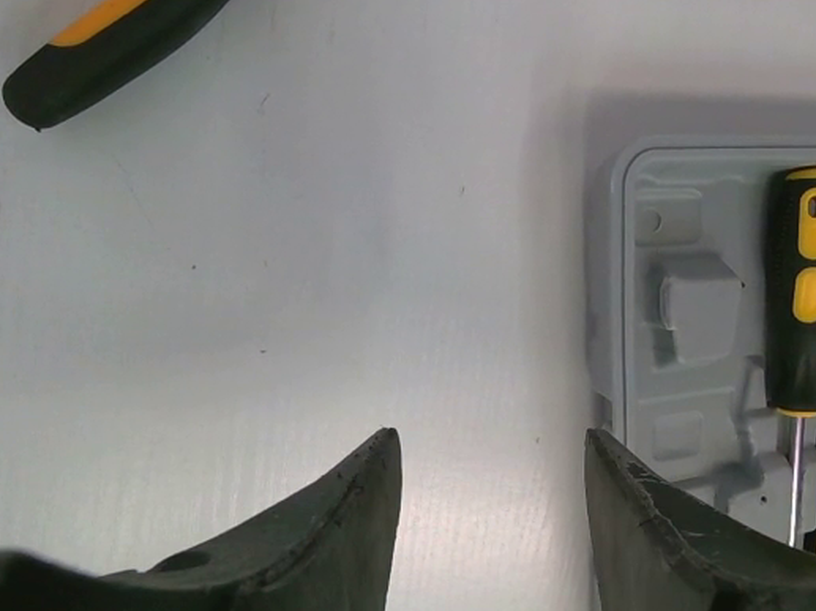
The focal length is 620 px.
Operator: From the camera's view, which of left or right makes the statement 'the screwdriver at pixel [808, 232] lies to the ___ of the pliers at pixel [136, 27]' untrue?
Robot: left
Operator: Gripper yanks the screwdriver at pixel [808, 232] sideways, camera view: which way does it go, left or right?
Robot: left
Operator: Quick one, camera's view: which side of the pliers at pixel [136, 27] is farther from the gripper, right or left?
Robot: left
